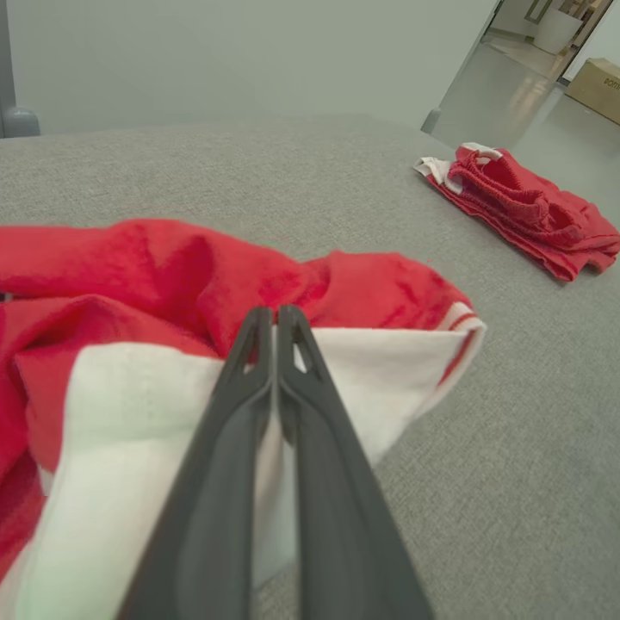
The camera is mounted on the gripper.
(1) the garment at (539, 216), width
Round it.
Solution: 6 centimeters
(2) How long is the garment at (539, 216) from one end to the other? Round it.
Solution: 16 centimeters
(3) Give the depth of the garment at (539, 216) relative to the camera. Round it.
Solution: 33 centimeters
